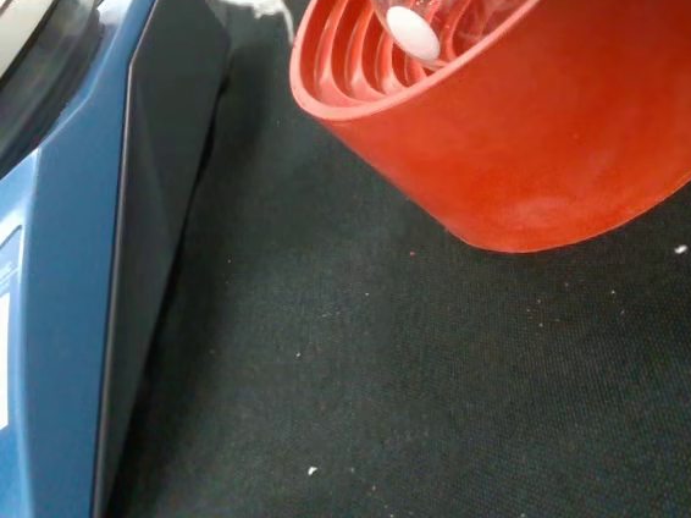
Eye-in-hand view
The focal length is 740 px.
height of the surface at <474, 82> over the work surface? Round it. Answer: Roughly 5 cm
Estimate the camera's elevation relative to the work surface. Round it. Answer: Roughly 11 cm
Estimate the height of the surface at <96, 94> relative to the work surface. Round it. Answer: Roughly 5 cm
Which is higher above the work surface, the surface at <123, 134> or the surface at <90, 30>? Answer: The surface at <90, 30>
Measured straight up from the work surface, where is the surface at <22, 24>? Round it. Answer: Roughly 8 cm
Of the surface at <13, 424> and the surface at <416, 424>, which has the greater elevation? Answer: The surface at <13, 424>
